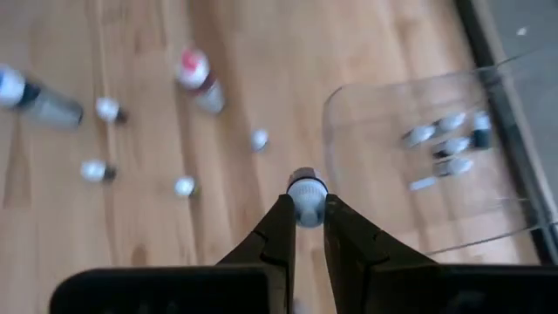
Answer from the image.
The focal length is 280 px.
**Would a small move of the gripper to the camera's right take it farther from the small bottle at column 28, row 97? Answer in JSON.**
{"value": "yes"}

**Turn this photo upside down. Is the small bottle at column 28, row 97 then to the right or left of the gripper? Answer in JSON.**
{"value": "right"}

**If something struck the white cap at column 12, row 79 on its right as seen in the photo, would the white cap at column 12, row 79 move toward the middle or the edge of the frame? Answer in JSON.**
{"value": "the edge"}

